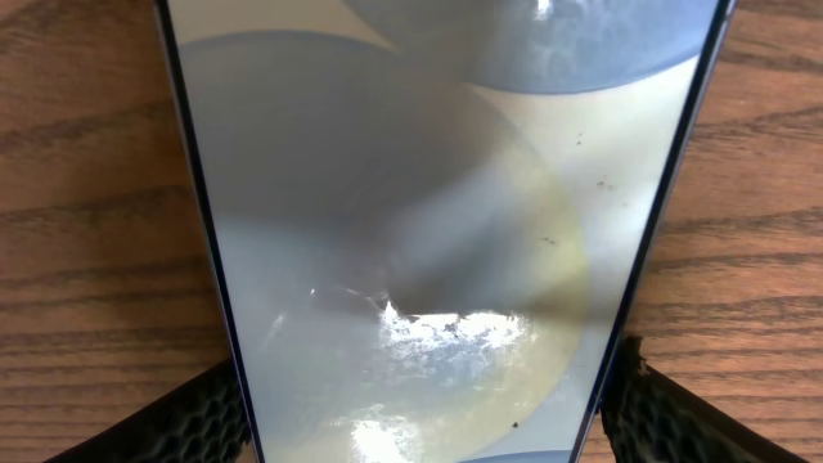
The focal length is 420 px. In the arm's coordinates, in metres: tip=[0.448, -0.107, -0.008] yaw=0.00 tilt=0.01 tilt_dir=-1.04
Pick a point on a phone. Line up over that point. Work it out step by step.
Phone: at (435, 140)
Where the gripper would land: (408, 380)
Error right in the image ≈ 0.004 m
Error up in the image ≈ 0.056 m
Image right, in the arm's axes = (cos(yaw), sin(yaw)) = (cos(0.00), sin(0.00)) = (1.000, 0.000)
Image up, in the arm's axes = (-sin(yaw), cos(yaw)) = (0.000, 1.000)
Move = error right × image right + error up × image up = 0.004 × (1.000, 0.000) + 0.056 × (0.000, 1.000) = (0.004, 0.056) m
Goal = tip + move = (0.448, -0.107) + (0.004, 0.056) = (0.452, -0.051) m
Distance to move = √(0.004² + 0.056²) = 0.056 m
Lined up to begin with (within 0.02 m)? 0.056 ≥ 0.02, so no
